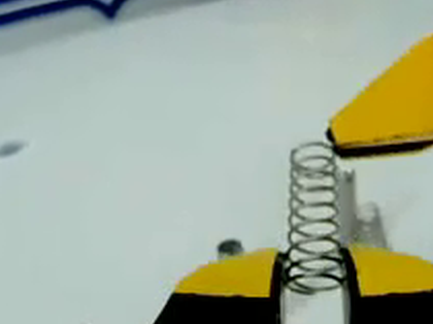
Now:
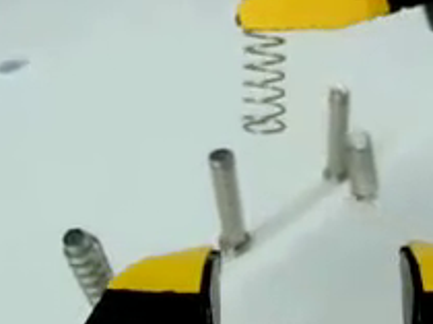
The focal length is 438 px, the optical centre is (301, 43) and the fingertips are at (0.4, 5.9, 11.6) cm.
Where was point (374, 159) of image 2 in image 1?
[384, 230]
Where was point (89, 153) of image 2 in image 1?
[94, 241]
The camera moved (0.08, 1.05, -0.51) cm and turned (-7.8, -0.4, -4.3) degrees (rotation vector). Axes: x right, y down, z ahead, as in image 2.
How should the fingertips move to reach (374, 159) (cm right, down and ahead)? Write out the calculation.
Match in image 1: (384, 230)
Lens distortion: too large to triangulate
Depth ~ 25.7 cm
Right of the camera ~ 4.4 cm
Down from the camera ~ 7.0 cm
From the fingertips = (right, down, depth) - fingertips = (4.4, 7.0, 25.7) - (0.4, 5.9, 11.6) = (4.0, 1.1, 14.1) cm
If I closed now, would that point be between the fingertips? no
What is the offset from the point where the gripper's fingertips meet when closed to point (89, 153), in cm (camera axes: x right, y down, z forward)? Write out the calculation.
Match in image 1: (94, 241)
Lens distortion: too large to triangulate
Depth ~ 27.4 cm
Right of the camera ~ -14.8 cm
Down from the camera ~ 7.7 cm
From the fingertips = (right, down, depth) - fingertips = (-14.8, 7.7, 27.4) - (0.4, 5.9, 11.6) = (-15.2, 1.8, 15.8) cm
If I closed now, would that point be between the fingertips? no
